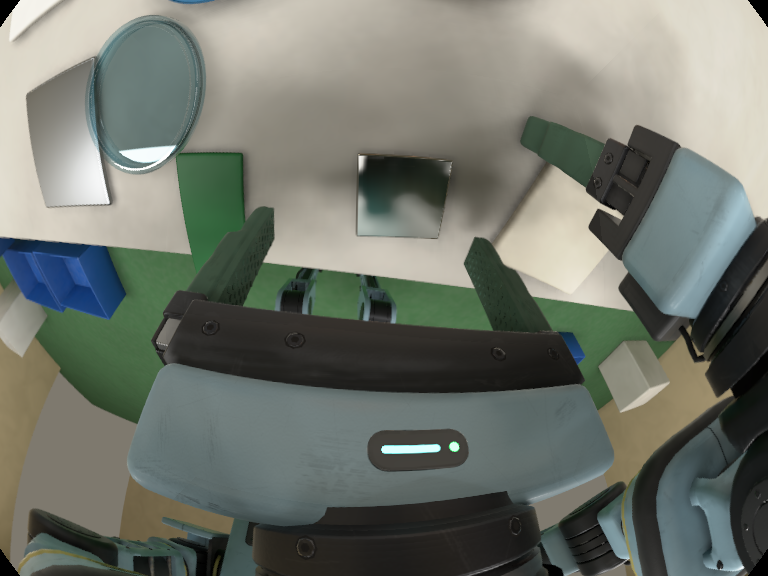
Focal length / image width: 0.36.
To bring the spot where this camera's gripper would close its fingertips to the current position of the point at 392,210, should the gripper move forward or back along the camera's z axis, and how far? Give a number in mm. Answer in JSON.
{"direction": "forward", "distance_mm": 19}

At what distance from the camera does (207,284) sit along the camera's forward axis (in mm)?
82

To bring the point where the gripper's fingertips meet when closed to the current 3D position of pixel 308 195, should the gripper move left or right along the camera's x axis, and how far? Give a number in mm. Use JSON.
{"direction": "left", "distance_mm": 42}

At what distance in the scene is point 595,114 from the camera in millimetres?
123

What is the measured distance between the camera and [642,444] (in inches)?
88.49

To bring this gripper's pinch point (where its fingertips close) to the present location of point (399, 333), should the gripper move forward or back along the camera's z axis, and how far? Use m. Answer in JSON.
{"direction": "back", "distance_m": 0.083}

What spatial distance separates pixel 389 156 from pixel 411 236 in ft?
0.18

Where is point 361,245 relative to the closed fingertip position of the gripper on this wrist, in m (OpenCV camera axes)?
(-0.011, 0.000, 0.039)

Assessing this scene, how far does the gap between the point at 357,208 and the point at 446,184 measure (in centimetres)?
5.6

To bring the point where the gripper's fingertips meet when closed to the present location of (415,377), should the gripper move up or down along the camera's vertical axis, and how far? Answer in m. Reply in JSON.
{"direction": "down", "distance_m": 0.048}

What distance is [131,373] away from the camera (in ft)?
6.12

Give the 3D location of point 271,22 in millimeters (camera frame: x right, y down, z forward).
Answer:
(-58, -137, 90)

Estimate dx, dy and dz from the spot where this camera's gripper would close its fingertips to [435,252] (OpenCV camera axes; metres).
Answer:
(0.041, 0.003, 0.046)

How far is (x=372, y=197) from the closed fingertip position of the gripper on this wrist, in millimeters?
29

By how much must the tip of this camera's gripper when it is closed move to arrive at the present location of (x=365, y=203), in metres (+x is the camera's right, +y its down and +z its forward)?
(-0.007, -0.023, 0.015)

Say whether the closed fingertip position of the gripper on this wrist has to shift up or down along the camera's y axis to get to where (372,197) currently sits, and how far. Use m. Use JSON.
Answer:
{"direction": "up", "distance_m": 0.026}

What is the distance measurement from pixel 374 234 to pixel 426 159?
2.33 inches

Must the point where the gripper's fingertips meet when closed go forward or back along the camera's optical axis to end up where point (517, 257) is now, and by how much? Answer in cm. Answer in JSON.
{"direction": "forward", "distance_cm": 3.9}

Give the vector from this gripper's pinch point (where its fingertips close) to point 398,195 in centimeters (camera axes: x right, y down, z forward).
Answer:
(1.3, -2.7, 1.3)

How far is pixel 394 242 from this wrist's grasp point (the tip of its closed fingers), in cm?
4.1
